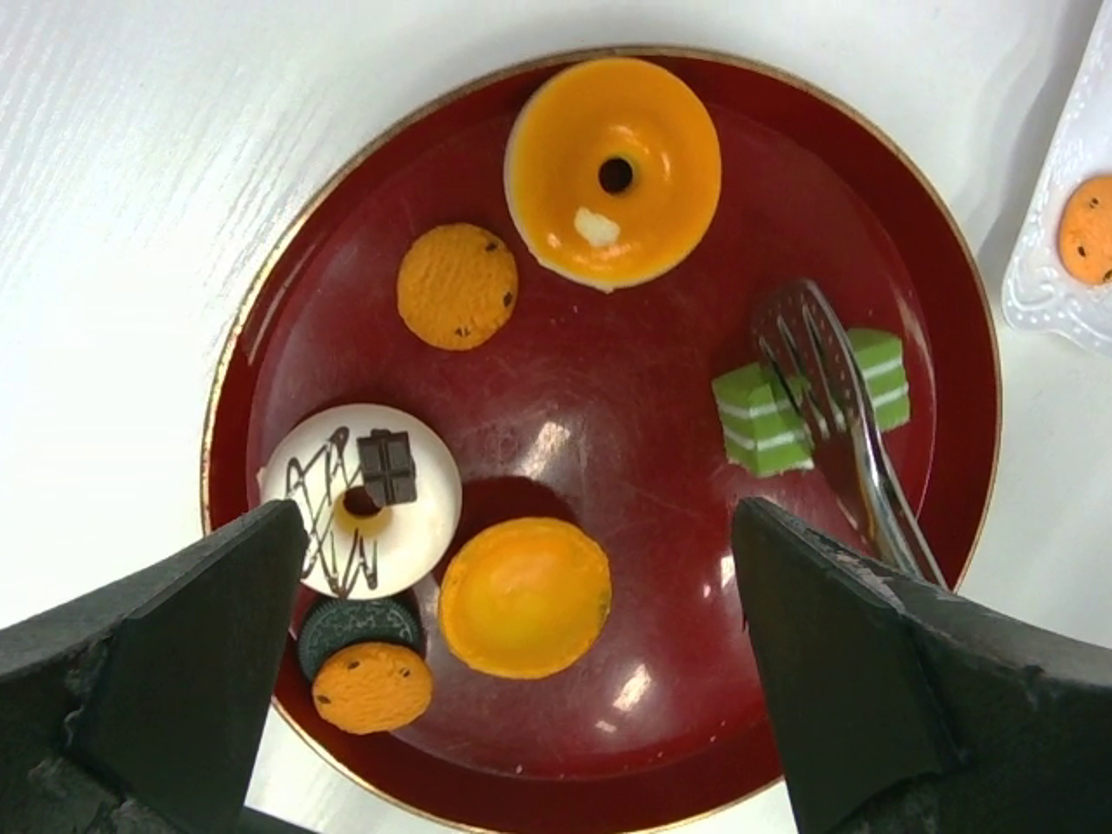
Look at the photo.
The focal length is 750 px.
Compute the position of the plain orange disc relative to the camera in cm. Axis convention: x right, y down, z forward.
(-0.1, 6.3, 26.6)
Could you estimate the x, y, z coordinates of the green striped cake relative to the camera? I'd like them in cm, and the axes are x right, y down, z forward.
(7.8, -0.1, 27.9)
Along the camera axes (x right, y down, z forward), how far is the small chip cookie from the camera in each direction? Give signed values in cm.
(-2.3, -4.5, 25.6)
